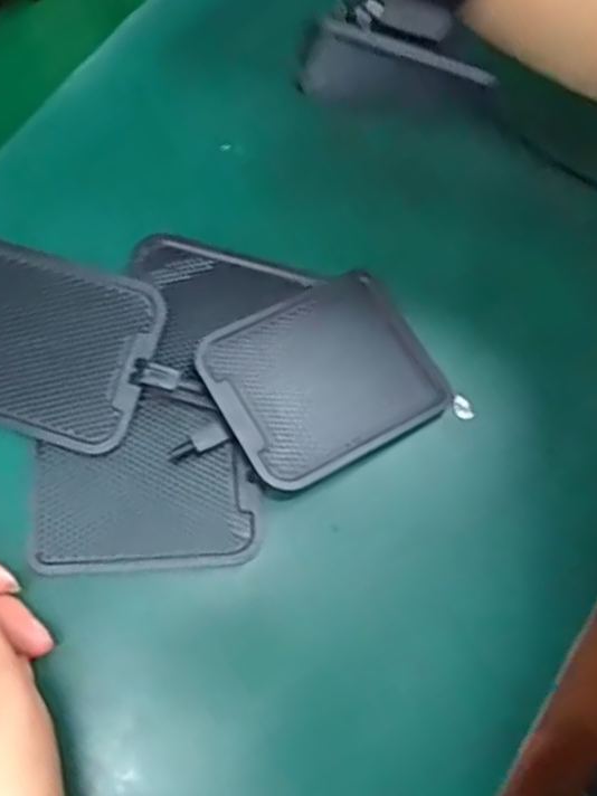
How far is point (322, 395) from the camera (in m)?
0.35
